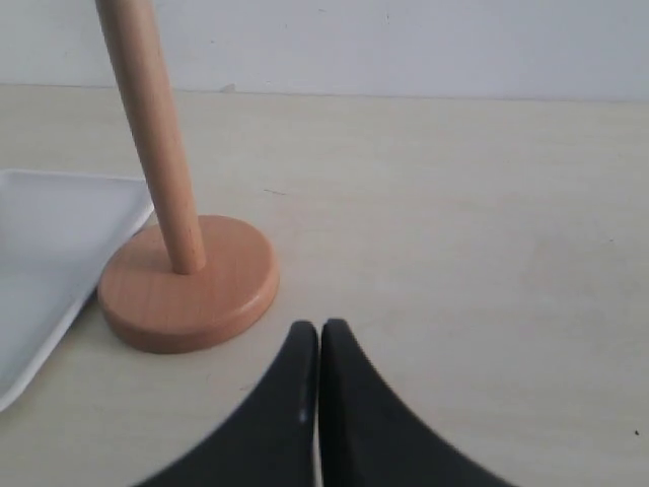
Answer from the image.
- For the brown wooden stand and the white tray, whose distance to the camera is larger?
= white tray
